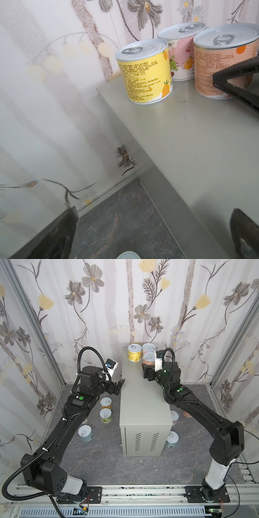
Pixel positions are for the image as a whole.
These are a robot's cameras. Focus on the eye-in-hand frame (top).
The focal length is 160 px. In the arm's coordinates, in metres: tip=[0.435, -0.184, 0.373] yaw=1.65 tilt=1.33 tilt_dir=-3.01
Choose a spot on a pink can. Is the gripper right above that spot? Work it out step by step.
Pink can: at (181, 57)
Where the gripper would land: (158, 229)
Offset right in the image ≈ 0.050 m
Offset up in the image ≈ 0.198 m
Image right, in the arm's axes = (cos(yaw), sin(yaw)) = (cos(1.65), sin(1.65)) = (-0.079, 0.997)
Image up, in the arm's axes = (-sin(yaw), cos(yaw)) = (-0.997, -0.079)
Move = offset right · image right + offset up · image up = 0.050 · (-0.079, 0.997) + 0.198 · (-0.997, -0.079) = (-0.201, 0.034) m
New position = tip + move = (0.435, -0.184) + (-0.201, 0.034) = (0.234, -0.150) m
Distance to move = √((-0.201)² + 0.034²) = 0.204 m
Lined up (within 0.02 m)? 0.204 ≥ 0.02, so no
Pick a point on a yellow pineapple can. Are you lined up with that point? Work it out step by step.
Yellow pineapple can: at (145, 72)
Where the gripper would land: (158, 229)
Offset right in the image ≈ -0.002 m
Offset up in the image ≈ 0.153 m
Image right, in the arm's axes = (cos(yaw), sin(yaw)) = (cos(1.65), sin(1.65)) = (-0.079, 0.997)
Image up, in the arm's axes = (-sin(yaw), cos(yaw)) = (-0.997, -0.079)
Move = offset right · image right + offset up · image up = -0.002 · (-0.079, 0.997) + 0.153 · (-0.997, -0.079) = (-0.152, -0.014) m
New position = tip + move = (0.435, -0.184) + (-0.152, -0.014) = (0.283, -0.198) m
Distance to move = √((-0.152)² + (-0.014)²) = 0.153 m
Lined up (within 0.02 m)? 0.153 ≥ 0.02, so no
